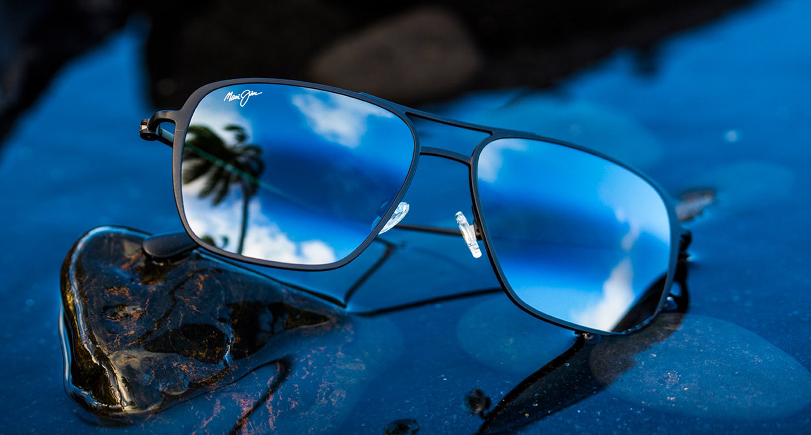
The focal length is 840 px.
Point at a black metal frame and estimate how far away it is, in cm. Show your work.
Pixel: (404, 114)
Edge pixels: (140, 135), (688, 240)
Span in pixels = √((688 - 140)² + (240 - 135)²) = 558 px
True span ≈ 12.4 cm
Depth = focal length · true span / span in pixels = 840 · 12.4 / 558 = 18.7 cm
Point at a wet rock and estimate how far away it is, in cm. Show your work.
Pixel: (207, 341)
Edge pixels: (64, 310), (373, 376)
Span in pixels = √((373 - 64)² + (376 - 310)²) = 316 px
True span ≈ 6.7 cm
Depth = focal length · true span / span in pixels = 840 · 6.7 / 316 = 17.8 cm
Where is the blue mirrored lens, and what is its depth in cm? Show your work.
Pixel: (290, 171)
Edge pixels: (182, 176), (410, 165)
Span in pixels = √((410 - 182)² + (176 - 165)²) = 228 px
True span ≈ 5.4 cm
Depth = focal length · true span / span in pixels = 840 · 5.4 / 228 = 19.9 cm
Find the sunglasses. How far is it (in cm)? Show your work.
Pixel: (367, 172)
Edge pixels: (140, 131), (684, 253)
Span in pixels = √((684 - 140)² + (253 - 131)²) = 558 px
True span ≈ 13.3 cm
Depth = focal length · true span / span in pixels = 840 · 13.3 / 558 = 20.0 cm
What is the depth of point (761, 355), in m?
0.177
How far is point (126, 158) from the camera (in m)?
0.263
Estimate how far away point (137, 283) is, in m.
0.182
